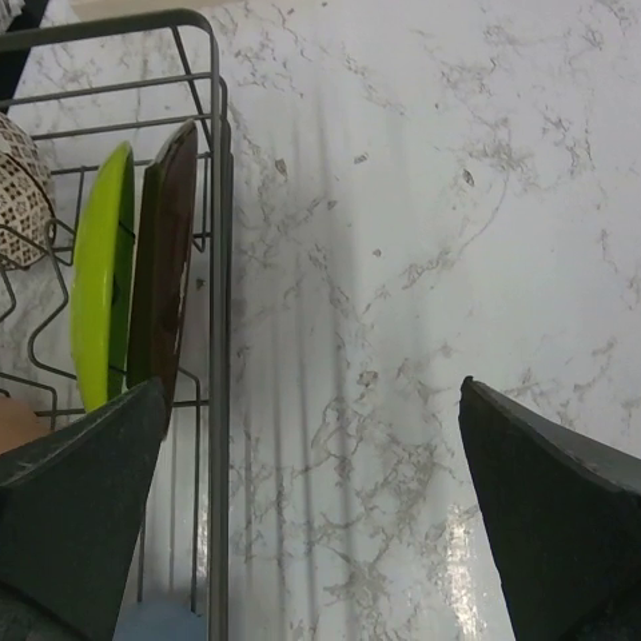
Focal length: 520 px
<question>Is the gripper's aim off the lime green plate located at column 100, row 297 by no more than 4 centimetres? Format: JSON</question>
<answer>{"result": false}</answer>
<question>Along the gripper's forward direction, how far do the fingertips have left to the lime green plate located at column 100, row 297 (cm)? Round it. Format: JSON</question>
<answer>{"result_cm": 6}</answer>
